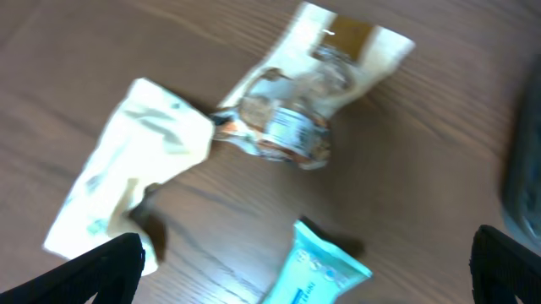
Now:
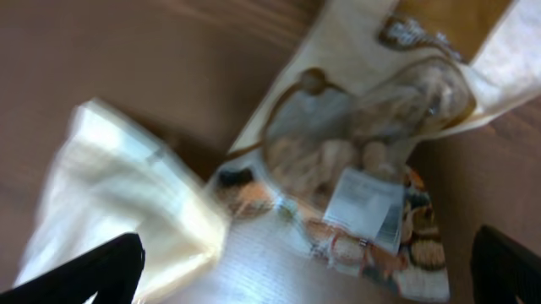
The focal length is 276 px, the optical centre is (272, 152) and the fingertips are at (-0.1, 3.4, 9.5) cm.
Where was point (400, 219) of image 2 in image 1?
[308, 136]
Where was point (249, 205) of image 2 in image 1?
[228, 134]
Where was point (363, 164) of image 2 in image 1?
[290, 106]
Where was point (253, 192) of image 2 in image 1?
[231, 127]
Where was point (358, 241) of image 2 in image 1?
[285, 150]
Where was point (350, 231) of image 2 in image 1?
[281, 145]
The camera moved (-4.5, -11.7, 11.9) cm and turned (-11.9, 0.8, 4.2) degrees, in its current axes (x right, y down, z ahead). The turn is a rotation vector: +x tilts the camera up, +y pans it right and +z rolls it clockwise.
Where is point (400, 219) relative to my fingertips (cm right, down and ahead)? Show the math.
Match in image 1: (308, 136)
Lens distortion: small
Corrected for the turn = (308, 136) rotated by (11.9, -0.8, -4.2) degrees = (302, 74)
Shift in y = 74 - 219 = -145 px
Pixels from centre = 74 - 152 = -78 px
Depth = (focal length * move down - pixels from centre * move ahead) / shift = (276 * (-11.7) - (-78) * 11.9) / (-145) = (-3229.2 - (-928.2)) / (-145) = -2301 / (-145) = 15.9 cm
Right of the camera = (x - centre x) * depth / focal length = (400 - 272) * 15.9 / 276 = 7.4 cm
Down from the camera = (y - centre y) * depth / focal length = (219 - 152) * 15.9 / 276 = 3.9 cm
Offset = (right, down, depth) - fingertips = (7.4, 3.9, 15.9) - (-0.1, 3.4, 9.5) = (7.5, 0.5, 6.4) cm
Is that point where the fingertips would close? no
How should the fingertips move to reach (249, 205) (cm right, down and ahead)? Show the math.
Match in image 1: (228, 134)
Lens distortion: small
Corrected for the turn = (228, 134) rotated by (11.9, -0.8, -4.2) degrees = (219, 78)
Shift in y = 78 - 205 = -127 px
Pixels from centre = 78 - 152 = -74 px
Depth = (focal length * move down - pixels from centre * move ahead) / shift = (276 * (-11.7) - (-74) * 11.9) / (-127) = (-3229.2 - (-880.6)) / (-127) = -2348.6 / (-127) = 18.5 cm
Right of the camera = (x - centre x) * depth / focal length = (249 - 272) * 18.5 / 276 = -1.5 cm
Down from the camera = (y - centre y) * depth / focal length = (205 - 152) * 18.5 / 276 = 3.6 cm
Offset = (right, down, depth) - fingertips = (-1.5, 3.6, 18.5) - (-0.1, 3.4, 9.5) = (-1.4, 0.2, 9.0) cm
Is that point where the fingertips would close? no
